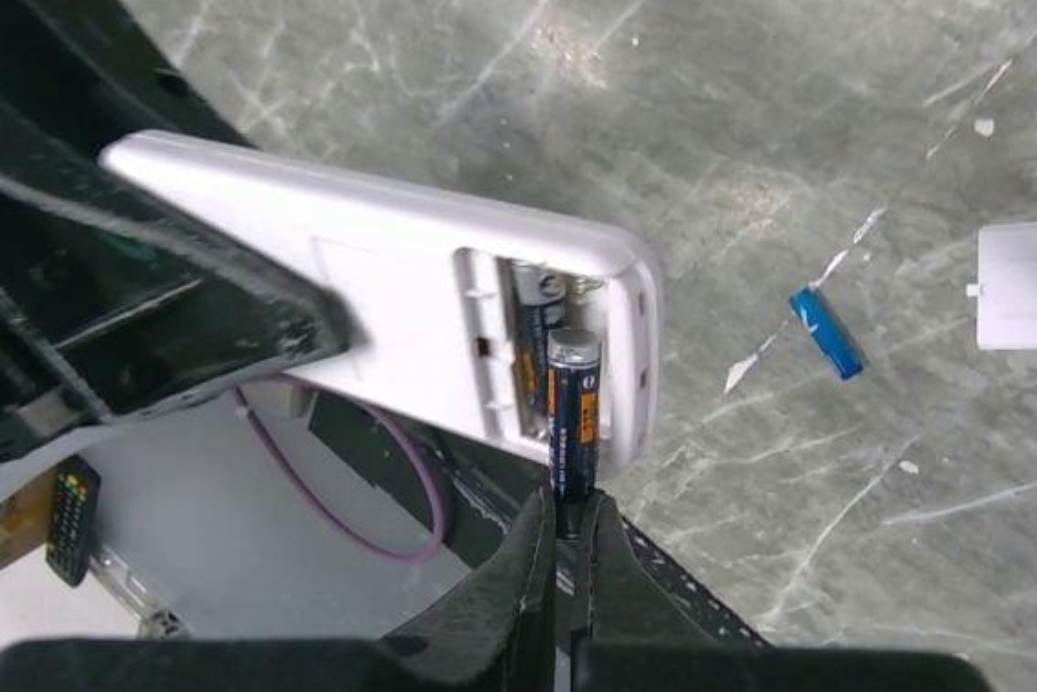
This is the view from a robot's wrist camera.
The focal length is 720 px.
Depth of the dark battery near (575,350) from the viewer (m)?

0.12

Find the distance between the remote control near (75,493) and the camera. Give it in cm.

69

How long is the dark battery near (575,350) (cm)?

3

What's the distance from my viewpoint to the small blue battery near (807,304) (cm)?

31

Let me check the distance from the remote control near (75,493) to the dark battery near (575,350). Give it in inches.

30

